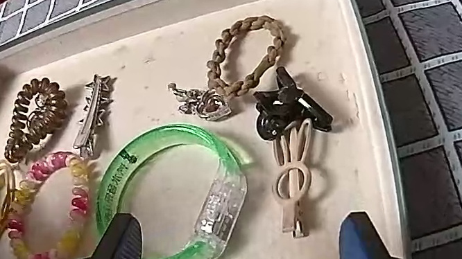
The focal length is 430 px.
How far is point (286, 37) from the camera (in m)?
0.24
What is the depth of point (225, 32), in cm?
24.7
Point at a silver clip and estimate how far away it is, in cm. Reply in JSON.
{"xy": [97, 103], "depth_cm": 25.5}
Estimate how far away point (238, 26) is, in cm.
25.0
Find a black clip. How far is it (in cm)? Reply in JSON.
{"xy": [286, 103], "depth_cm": 19.5}
